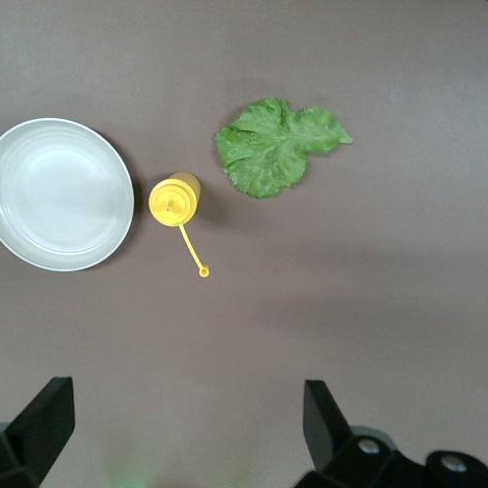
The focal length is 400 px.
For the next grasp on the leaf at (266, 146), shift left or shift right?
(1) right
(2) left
1
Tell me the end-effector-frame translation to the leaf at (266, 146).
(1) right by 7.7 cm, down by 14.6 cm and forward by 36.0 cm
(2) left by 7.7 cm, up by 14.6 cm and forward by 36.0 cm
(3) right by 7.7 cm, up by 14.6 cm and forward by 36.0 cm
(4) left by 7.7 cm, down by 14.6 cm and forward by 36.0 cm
3
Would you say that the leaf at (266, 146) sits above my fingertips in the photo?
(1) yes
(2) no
1
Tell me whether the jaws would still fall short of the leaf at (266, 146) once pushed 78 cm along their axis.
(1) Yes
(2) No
2
